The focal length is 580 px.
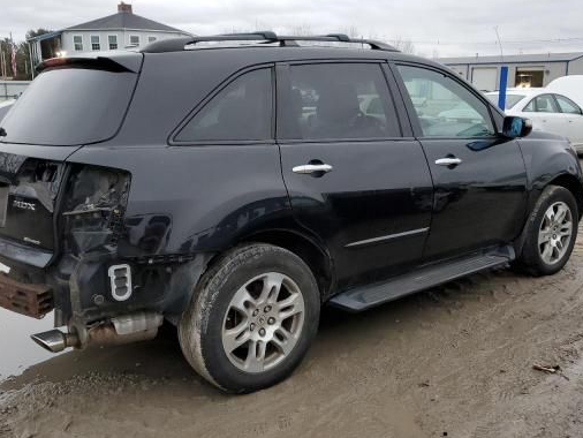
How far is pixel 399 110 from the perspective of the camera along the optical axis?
12.5ft

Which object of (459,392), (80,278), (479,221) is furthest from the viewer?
(479,221)

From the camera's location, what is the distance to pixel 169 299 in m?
2.85

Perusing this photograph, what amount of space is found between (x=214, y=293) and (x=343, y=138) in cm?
124

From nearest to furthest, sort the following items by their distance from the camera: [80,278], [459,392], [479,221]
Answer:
[80,278]
[459,392]
[479,221]

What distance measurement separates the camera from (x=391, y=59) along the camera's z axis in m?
3.87

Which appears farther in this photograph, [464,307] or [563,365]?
[464,307]

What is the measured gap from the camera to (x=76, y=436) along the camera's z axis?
284 cm

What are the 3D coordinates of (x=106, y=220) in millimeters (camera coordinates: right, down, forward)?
(-866, 8, 2707)

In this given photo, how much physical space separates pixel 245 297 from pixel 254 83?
119cm

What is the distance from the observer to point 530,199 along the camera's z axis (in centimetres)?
459

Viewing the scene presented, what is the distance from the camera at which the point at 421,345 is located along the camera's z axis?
12.4 ft

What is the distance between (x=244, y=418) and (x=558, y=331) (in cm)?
229

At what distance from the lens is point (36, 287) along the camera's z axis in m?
2.86

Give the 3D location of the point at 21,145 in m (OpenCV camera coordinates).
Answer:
(-1.44, -0.39, 3.08)

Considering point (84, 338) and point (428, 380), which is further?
point (428, 380)

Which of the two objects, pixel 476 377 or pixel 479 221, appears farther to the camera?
pixel 479 221

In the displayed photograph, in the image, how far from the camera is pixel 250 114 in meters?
3.19

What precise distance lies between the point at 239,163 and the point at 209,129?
9.3 inches

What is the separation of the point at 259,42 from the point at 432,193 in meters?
1.47

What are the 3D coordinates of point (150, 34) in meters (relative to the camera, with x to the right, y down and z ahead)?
(-12.94, -16.96, 52.73)

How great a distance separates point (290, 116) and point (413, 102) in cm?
104

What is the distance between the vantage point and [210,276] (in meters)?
2.96
